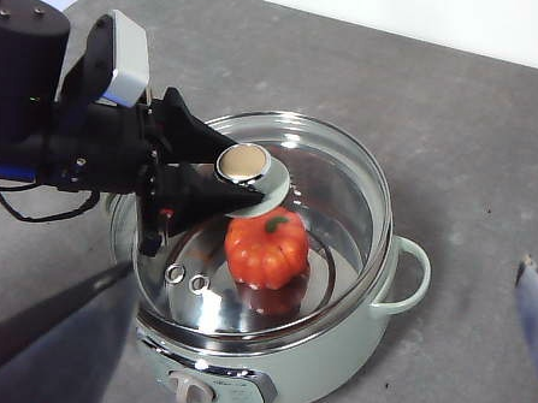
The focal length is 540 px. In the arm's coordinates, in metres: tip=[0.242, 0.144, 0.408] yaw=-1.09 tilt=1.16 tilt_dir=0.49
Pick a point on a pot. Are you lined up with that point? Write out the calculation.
Pot: at (284, 367)
Going straight down, the gripper lands: below the picture
Error right in the picture ≈ -0.031 m
Error up in the picture ≈ 0.109 m
Picture right, in the arm's axes = (cos(yaw), sin(yaw)) = (cos(-1.09), sin(-1.09)) = (0.462, -0.887)
Picture up, in the arm's axes = (-sin(yaw), cos(yaw)) = (0.887, 0.462)
Move = error right · picture right + error up · picture up = -0.031 · (0.462, -0.887) + 0.109 · (0.887, 0.462) = (0.082, 0.078) m
Target = tip + move = (0.242, 0.144) + (0.082, 0.078) = (0.324, 0.222) m
Distance to move = √(0.082² + 0.078²) = 0.113 m
Lined up (within 0.02 m)? 0.113 ≥ 0.02, so no
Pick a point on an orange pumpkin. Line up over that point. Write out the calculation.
Orange pumpkin: at (267, 247)
Going straight down, the gripper lands: below the picture
Error right in the picture ≈ -0.054 m
Error up in the picture ≈ 0.217 m
Picture right, in the arm's axes = (cos(yaw), sin(yaw)) = (cos(-1.09), sin(-1.09)) = (0.462, -0.887)
Picture up, in the arm's axes = (-sin(yaw), cos(yaw)) = (0.887, 0.462)
Move = error right · picture right + error up · picture up = -0.054 · (0.462, -0.887) + 0.217 · (0.887, 0.462) = (0.168, 0.148) m
Target = tip + move = (0.242, 0.144) + (0.168, 0.148) = (0.410, 0.292) m
Distance to move = √(0.168² + 0.148²) = 0.224 m
Lined up before moving (within 0.02 m)? 0.224 ≥ 0.02, so no
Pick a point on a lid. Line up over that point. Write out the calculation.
Lid: at (337, 187)
Going straight down, the gripper lands: below the picture
Error right in the picture ≈ 0.009 m
Error up in the picture ≈ 0.294 m
Picture right, in the arm's axes = (cos(yaw), sin(yaw)) = (cos(-1.09), sin(-1.09)) = (0.462, -0.887)
Picture up, in the arm's axes = (-sin(yaw), cos(yaw)) = (0.887, 0.462)
Move = error right · picture right + error up · picture up = 0.009 · (0.462, -0.887) + 0.294 · (0.887, 0.462) = (0.265, 0.128) m
Target = tip + move = (0.242, 0.144) + (0.265, 0.128) = (0.507, 0.272) m
Distance to move = √(0.265² + 0.128²) = 0.294 m
Lined up before moving (within 0.02 m)? 0.294 ≥ 0.02, so no
